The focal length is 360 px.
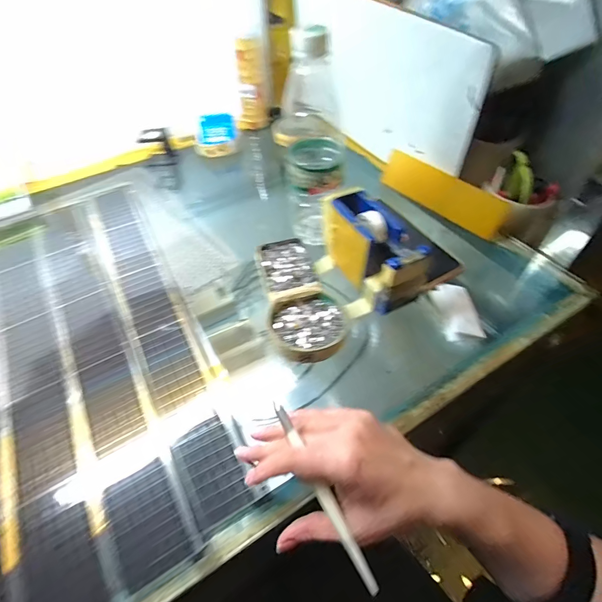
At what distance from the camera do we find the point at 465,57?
1.290 feet

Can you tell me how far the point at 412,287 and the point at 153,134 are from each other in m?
0.51

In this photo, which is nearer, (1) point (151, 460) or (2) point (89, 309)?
(1) point (151, 460)

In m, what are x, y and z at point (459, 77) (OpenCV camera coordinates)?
(0.180, -0.255, 0.411)

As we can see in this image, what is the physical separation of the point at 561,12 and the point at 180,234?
0.52m

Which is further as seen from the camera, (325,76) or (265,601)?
(325,76)

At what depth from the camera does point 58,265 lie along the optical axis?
46.1 centimetres

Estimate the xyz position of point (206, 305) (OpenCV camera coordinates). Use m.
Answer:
(-0.158, 0.007, 0.604)

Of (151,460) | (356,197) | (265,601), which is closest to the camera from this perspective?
(151,460)

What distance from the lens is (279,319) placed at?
38.2cm

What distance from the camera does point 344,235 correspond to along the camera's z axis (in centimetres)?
40.2

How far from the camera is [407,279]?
0.35m

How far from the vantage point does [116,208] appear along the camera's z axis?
1.769 ft

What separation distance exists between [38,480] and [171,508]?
0.12m

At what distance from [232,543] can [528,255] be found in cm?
45.0

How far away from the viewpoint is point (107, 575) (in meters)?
0.26

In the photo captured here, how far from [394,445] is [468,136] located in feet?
1.24

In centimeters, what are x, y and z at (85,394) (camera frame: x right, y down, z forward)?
(-20.4, 8.8, 34.3)

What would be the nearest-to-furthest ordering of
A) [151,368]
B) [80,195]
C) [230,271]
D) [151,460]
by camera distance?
[151,460]
[151,368]
[230,271]
[80,195]

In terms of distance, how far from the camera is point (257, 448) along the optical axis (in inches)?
11.48

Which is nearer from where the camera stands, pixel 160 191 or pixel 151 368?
pixel 151 368

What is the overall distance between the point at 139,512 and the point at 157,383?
0.11 metres

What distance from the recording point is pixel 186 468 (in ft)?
0.97
